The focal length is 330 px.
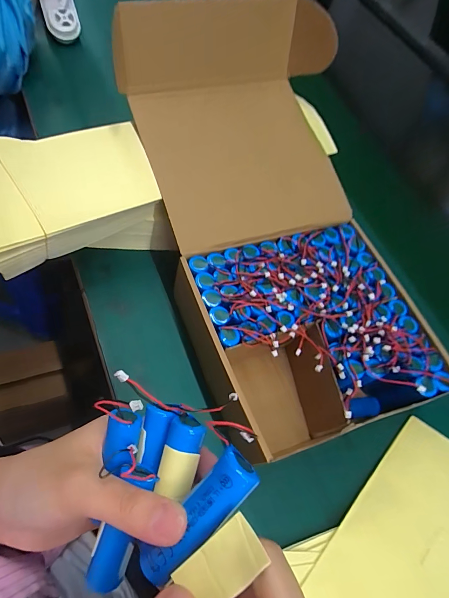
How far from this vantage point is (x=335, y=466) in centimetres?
31.1

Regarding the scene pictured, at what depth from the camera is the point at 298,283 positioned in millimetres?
332

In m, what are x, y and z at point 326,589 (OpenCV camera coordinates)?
(0.077, 0.233, 0.253)

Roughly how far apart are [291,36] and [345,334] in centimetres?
33.2

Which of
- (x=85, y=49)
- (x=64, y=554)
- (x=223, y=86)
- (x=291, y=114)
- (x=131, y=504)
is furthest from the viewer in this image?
(x=85, y=49)

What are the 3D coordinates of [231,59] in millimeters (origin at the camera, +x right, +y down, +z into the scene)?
(-2, -248, 395)

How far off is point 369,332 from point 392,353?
0.025m

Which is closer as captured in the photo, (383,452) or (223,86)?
(383,452)

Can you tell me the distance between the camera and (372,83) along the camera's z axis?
1.225m

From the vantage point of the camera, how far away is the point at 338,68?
49.85 inches

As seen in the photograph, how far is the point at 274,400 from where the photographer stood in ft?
1.116

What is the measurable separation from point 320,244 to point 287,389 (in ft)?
0.498

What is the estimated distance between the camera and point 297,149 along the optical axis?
0.493 m

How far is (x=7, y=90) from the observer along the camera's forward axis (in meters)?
0.486

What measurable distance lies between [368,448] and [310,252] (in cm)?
19.9

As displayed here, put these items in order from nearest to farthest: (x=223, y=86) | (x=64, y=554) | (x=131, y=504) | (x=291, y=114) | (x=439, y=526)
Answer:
(x=131, y=504)
(x=64, y=554)
(x=439, y=526)
(x=223, y=86)
(x=291, y=114)

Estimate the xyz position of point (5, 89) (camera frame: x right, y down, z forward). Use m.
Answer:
(-0.328, -0.301, 0.476)

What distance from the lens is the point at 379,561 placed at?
277 millimetres

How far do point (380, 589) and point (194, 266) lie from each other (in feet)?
1.018

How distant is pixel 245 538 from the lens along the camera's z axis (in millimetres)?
119

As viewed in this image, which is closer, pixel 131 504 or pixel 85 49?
pixel 131 504

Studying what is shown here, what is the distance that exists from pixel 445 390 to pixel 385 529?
0.132m

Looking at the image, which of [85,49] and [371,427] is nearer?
[371,427]
